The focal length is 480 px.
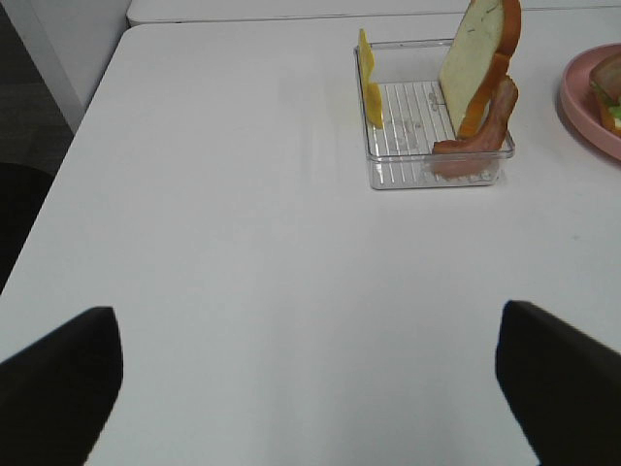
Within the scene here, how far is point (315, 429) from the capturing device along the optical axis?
332 millimetres

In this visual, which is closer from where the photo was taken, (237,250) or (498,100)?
(237,250)

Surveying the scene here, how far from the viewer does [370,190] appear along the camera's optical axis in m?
0.475

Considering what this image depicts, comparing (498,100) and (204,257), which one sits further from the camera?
(498,100)

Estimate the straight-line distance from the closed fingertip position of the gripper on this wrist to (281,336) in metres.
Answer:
0.267

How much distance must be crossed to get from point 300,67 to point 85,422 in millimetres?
562

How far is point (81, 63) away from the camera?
1.910 ft

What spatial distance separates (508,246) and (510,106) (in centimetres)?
13.3

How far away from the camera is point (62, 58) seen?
543 millimetres

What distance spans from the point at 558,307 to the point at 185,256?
31.5 cm

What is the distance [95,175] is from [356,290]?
0.983ft

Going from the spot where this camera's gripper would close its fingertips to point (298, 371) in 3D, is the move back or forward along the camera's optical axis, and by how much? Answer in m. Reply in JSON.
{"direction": "forward", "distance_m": 0.239}

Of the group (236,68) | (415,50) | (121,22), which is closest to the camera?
(415,50)

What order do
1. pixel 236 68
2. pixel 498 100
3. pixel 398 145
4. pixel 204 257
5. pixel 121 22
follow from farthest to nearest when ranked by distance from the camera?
pixel 121 22 → pixel 236 68 → pixel 398 145 → pixel 498 100 → pixel 204 257

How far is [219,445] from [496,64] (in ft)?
1.289

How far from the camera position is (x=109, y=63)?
2.129 ft

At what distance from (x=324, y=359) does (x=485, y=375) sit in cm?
11.8

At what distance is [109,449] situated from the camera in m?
0.330

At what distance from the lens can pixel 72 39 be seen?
0.561 m

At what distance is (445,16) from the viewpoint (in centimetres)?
67.8

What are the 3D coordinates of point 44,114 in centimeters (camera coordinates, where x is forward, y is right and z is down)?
(174.5, -95.4, -35.2)

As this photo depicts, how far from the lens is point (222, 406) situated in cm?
34.6

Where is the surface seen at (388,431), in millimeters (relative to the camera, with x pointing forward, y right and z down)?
(330, 55, 150)

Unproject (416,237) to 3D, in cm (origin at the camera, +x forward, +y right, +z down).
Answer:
(43.6, 9.8, 2.3)

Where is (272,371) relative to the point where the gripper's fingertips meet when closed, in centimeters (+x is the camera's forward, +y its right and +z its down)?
(23.9, -2.7, 8.8)

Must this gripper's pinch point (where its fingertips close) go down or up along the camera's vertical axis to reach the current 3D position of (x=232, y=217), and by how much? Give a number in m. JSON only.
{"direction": "up", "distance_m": 0.026}

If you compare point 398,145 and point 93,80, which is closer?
point 398,145
